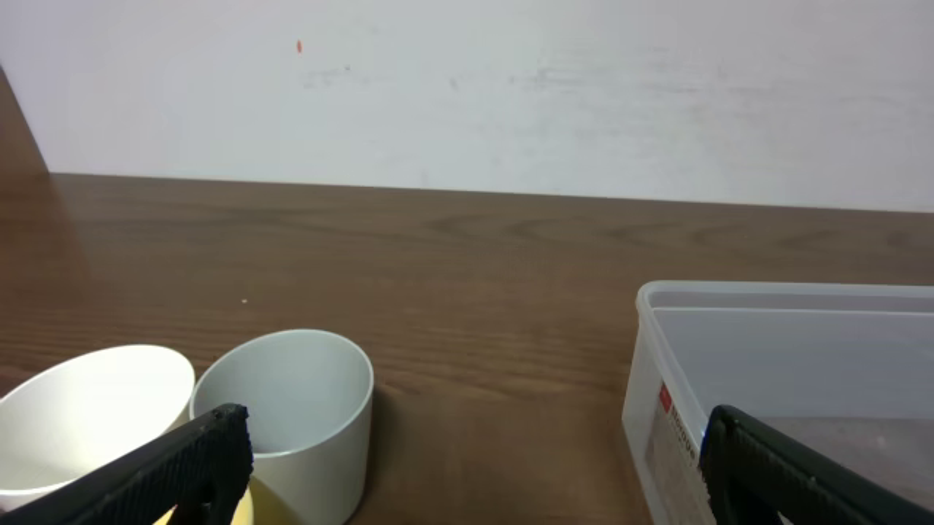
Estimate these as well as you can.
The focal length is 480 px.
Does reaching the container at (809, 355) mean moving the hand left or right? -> Right.
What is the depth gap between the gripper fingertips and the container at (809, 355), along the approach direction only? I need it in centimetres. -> Around 16.5 cm.
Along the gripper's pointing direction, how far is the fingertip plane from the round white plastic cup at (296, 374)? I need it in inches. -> Around 5.1 in.
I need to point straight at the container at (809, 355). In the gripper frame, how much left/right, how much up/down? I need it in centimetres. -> 20.9 cm right, then 10.6 cm down.
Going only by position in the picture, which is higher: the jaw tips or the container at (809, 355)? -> The container at (809, 355).
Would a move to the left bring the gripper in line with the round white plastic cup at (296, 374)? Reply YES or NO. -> YES.
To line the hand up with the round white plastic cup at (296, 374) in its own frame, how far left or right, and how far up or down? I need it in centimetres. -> 9.3 cm left, then 9.3 cm down.
